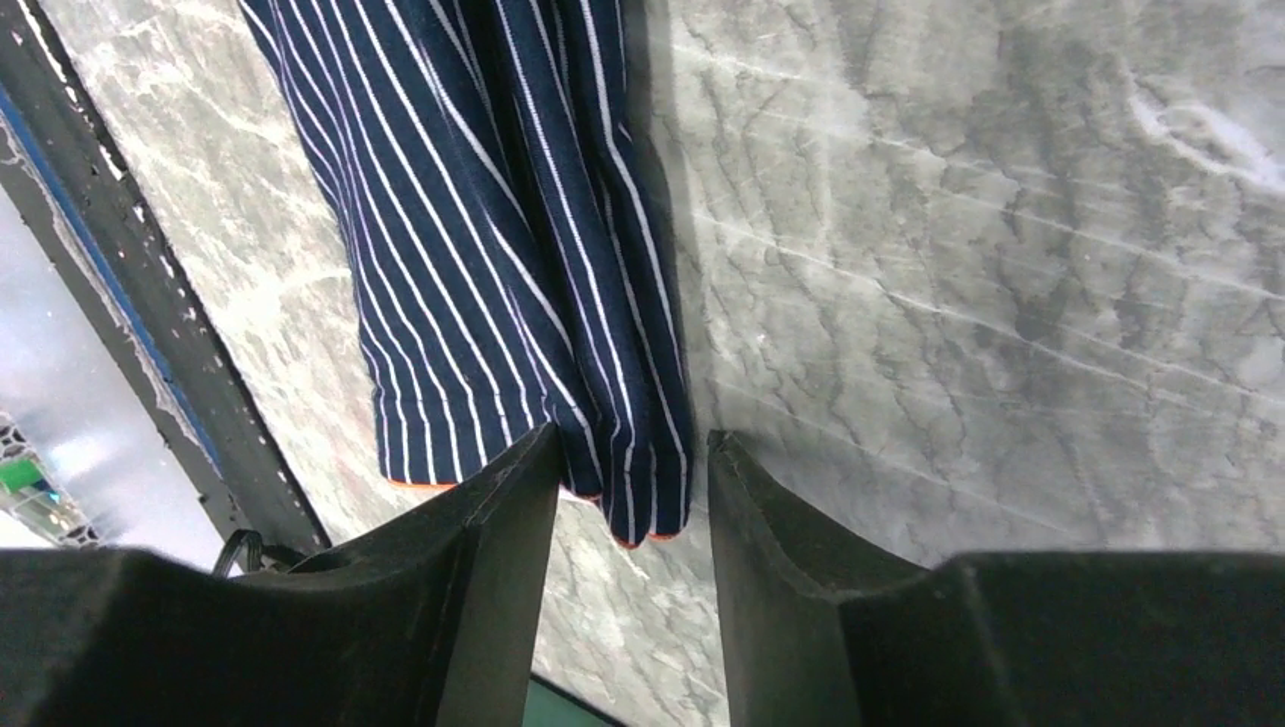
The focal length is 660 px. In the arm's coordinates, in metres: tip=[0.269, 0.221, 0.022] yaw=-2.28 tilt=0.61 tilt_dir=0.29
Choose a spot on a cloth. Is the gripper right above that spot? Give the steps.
Cloth: pixel (500, 258)
Spot straight below the gripper: (629, 442)
Gap right in the picture ≈ -0.021 m
Gap up in the picture ≈ 0.045 m
Picture right, in the arm's axes = (cos(yaw), sin(yaw)) = (cos(-2.28), sin(-2.28)) = (-0.651, -0.759)
Picture up, in the arm's axes = (-sin(yaw), cos(yaw)) = (0.759, -0.651)
Move = gap right · picture right + gap up · picture up = -0.021 · (-0.651, -0.759) + 0.045 · (0.759, -0.651) = (0.048, -0.013) m
Goal = tip + move = (0.269, 0.221) + (0.048, -0.013) = (0.317, 0.208) m
Distance to move = √(0.048² + (-0.013)²) = 0.050 m
Lined up (within 0.02 m)? 0.050 ≥ 0.02, so no
